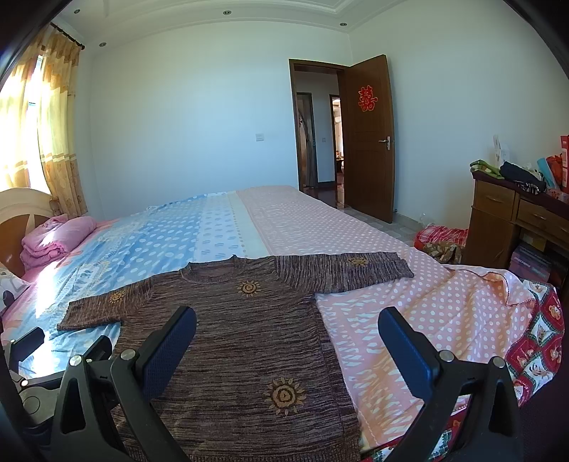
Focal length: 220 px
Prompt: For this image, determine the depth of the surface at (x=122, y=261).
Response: 64.5 centimeters.

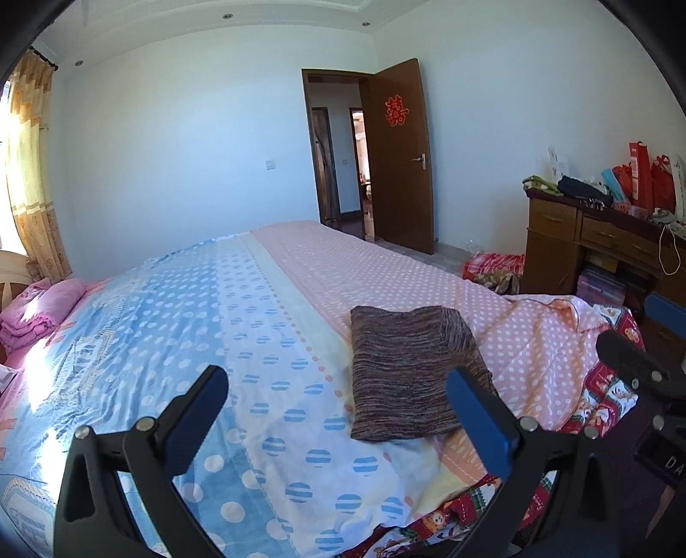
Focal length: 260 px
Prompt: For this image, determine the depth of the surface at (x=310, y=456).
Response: 28.4 centimeters.

